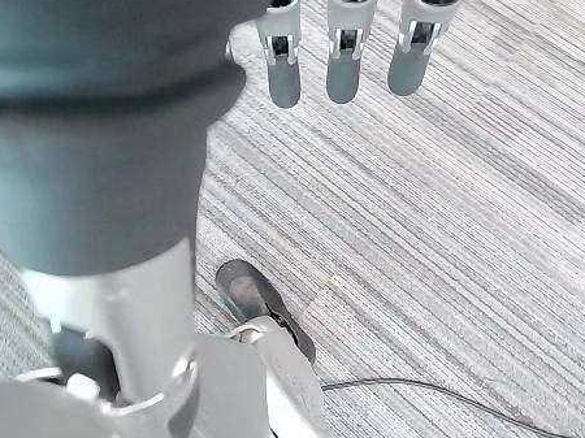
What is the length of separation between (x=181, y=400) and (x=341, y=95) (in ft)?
0.479

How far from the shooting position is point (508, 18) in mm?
633

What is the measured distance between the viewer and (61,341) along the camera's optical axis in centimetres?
8.1

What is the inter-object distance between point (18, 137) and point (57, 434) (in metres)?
0.090

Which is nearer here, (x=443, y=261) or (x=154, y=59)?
(x=154, y=59)

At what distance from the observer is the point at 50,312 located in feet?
0.256

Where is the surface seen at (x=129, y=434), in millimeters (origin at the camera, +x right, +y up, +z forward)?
(-43, -56, 106)

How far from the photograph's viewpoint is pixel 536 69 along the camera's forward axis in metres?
0.629

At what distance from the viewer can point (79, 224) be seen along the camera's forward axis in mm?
67

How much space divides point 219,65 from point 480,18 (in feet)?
2.291

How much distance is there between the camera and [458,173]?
0.614 m

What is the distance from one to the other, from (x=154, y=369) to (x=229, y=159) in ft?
1.723

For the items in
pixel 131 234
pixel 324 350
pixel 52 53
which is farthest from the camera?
pixel 324 350

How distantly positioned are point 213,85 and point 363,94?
584 millimetres

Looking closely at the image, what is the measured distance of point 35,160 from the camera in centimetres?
5.8

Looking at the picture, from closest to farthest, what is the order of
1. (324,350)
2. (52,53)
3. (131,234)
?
(52,53) < (131,234) < (324,350)

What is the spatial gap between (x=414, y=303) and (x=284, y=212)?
22.5 cm

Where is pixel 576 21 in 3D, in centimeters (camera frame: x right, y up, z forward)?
(41.8, 29.3, 63.8)

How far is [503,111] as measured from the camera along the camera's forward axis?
61.9cm

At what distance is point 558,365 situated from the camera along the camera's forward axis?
0.607 meters

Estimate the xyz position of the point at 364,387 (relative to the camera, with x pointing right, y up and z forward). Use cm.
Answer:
(10.0, -23.8, 59.6)

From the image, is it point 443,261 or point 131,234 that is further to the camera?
point 443,261
